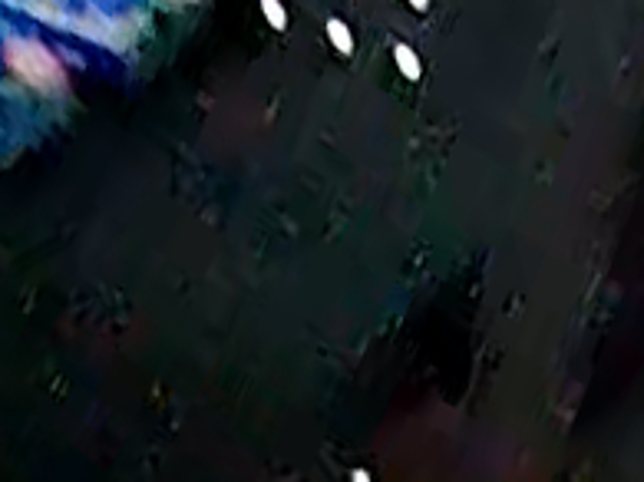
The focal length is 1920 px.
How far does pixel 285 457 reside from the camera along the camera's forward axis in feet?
2.380

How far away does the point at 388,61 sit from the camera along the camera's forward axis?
0.589 m

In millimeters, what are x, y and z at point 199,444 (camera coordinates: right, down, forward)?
(-47, 78, 745)

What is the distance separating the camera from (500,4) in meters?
0.569

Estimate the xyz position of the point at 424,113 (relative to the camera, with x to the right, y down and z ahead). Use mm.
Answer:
(32, -40, 598)

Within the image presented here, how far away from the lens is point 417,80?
1.924ft

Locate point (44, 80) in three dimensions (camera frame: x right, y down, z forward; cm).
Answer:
(-7.9, -4.6, 54.7)

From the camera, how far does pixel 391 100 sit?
1.960ft

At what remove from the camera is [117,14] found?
1.890 feet

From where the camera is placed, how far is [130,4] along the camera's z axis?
578mm

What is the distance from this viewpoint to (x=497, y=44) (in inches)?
23.30

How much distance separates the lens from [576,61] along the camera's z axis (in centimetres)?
56.1
